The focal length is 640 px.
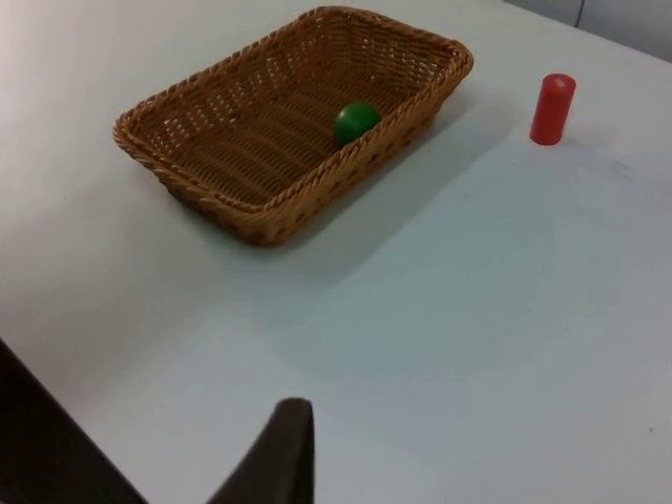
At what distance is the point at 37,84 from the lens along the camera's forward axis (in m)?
0.694

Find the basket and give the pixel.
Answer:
(275,224)

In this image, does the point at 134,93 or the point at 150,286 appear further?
the point at 134,93

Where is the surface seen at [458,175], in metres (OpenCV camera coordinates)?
(0.112, -0.086, 0.582)

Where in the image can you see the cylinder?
(552, 107)

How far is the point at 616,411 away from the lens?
1.386ft

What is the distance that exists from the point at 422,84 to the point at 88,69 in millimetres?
368

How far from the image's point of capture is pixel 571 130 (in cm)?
62.2

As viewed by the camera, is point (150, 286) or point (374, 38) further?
point (374, 38)

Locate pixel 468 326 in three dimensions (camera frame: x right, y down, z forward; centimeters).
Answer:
(9.8, 4.1, 47.1)

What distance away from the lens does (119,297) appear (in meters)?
0.496

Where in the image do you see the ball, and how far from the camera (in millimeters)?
(357, 122), 558 millimeters

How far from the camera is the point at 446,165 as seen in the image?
0.593m

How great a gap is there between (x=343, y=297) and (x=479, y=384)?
4.73 inches

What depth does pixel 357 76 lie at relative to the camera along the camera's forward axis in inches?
26.72

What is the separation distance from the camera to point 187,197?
538 millimetres

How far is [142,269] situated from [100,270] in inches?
1.32

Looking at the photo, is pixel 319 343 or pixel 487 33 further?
pixel 487 33

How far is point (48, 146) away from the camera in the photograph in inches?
24.51

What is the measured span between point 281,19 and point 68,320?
472 millimetres
